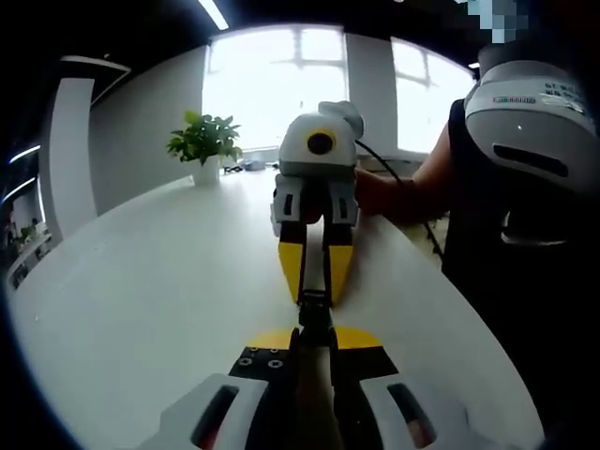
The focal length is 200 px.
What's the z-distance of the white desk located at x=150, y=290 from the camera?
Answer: 6.5in
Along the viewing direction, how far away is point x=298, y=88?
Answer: 73.2in
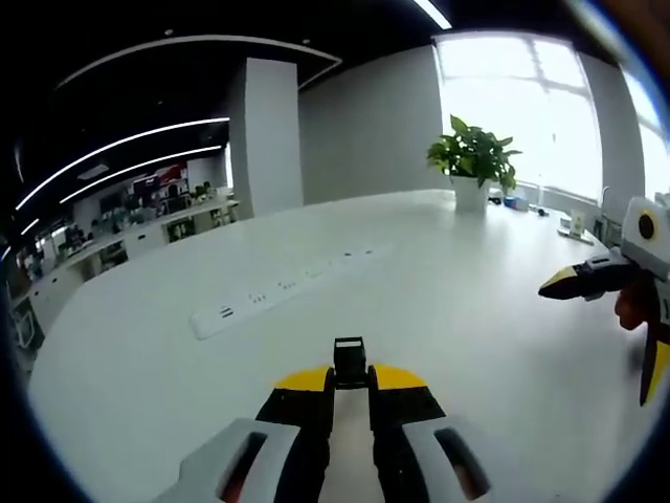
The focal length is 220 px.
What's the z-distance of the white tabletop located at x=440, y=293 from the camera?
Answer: 9.2in
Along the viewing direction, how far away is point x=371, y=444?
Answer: 3.7in
